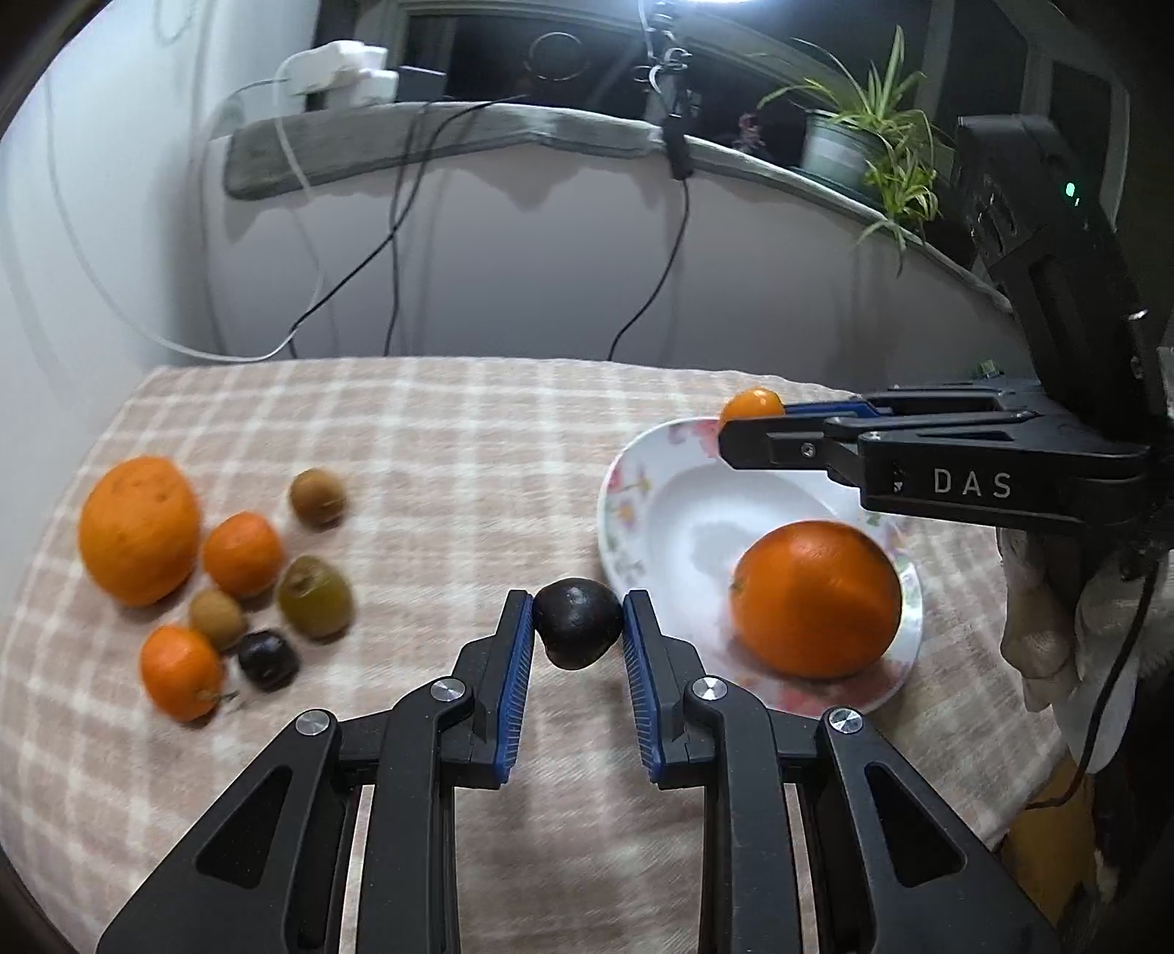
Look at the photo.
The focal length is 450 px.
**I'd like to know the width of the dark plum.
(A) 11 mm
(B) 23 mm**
B

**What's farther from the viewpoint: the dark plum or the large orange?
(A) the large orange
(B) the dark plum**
A

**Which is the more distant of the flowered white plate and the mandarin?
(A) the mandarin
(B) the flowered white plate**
B

